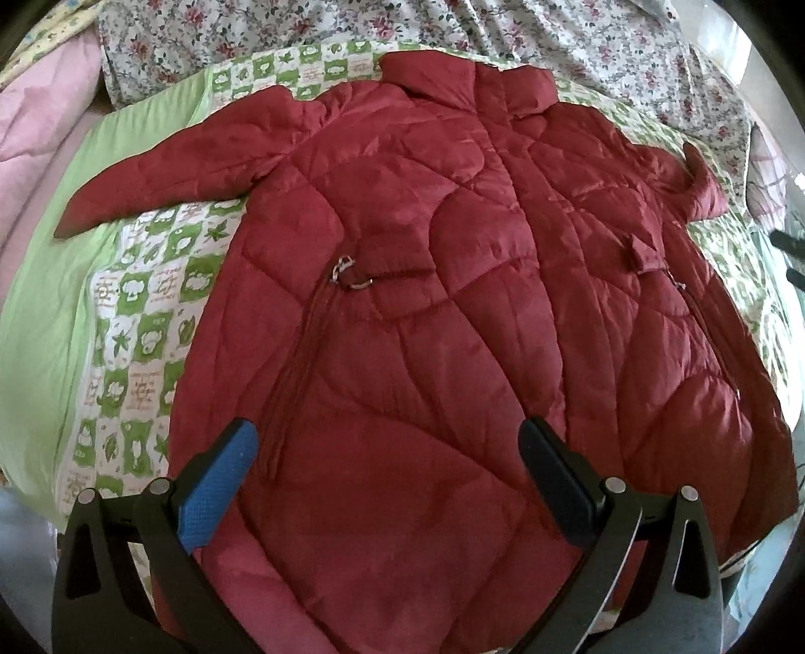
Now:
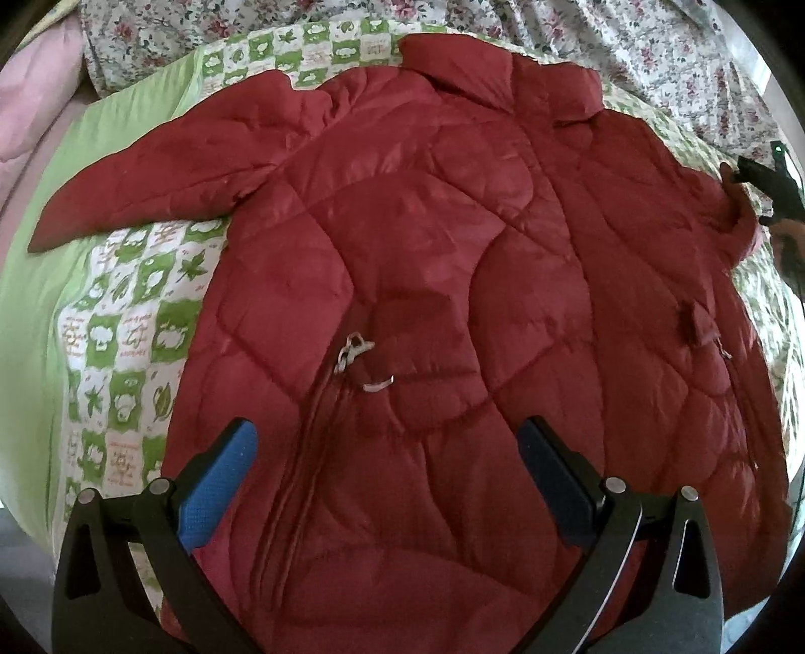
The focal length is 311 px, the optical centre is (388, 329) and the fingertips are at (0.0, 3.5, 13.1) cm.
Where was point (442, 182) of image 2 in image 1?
[409, 159]
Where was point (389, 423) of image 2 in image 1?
[370, 312]
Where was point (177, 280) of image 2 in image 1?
[204, 242]
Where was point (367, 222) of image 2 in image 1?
[353, 186]
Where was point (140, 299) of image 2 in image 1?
[170, 258]
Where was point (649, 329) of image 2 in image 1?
[590, 258]
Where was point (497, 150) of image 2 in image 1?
[455, 136]
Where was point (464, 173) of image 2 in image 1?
[424, 152]
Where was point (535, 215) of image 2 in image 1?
[483, 179]
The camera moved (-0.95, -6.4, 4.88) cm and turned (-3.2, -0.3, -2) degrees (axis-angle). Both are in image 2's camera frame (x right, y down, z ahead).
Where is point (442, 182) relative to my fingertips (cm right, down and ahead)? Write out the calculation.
Same point in image 1: (409, 159)
Lens distortion: too large to triangulate
Depth ≈ 18.3 cm
Right of the camera ≈ 3.5 cm
Down from the camera ≈ -9.5 cm
Offset = (right, down, depth) − fingertips = (3.5, -9.5, 18.3) − (0.0, 3.5, 13.1) = (3.5, -13.0, 5.2) cm
Is that point where the fingertips would close? no
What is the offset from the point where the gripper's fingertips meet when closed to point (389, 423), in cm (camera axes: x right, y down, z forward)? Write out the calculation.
Same point in image 1: (370, 312)
Lens distortion: small
Without the rotation = (370, 312) rotated by (3.2, 0.3, 2) degrees = (372, 294)
Shift in y = 294 − 423 = -129 px
Pixels from centre = 294 − 329 = -35 px
Depth = (focal length × move down − pixels from centre × move ahead) ÷ shift = (311 × (-6.4) − (-35) × 4.88) ÷ (-129) = (-1990.4 − (-170.8)) ÷ (-129) = -1819.6 ÷ (-129) = 14.1 cm
Right of the camera = (x − centre x) × depth ÷ focal length = (389 − 388) × 14.1 ÷ 311 = 0.0 cm
Down from the camera = (y − centre y) × depth ÷ focal length = (423 − 329) × 14.1 ÷ 311 = 4.3 cm
Offset = (right, down, depth) − fingertips = (0.0, 4.3, 14.1) − (0.0, 3.5, 13.1) = (0.0, 0.8, 1.0) cm
Is that point where the fingertips would close? maybe
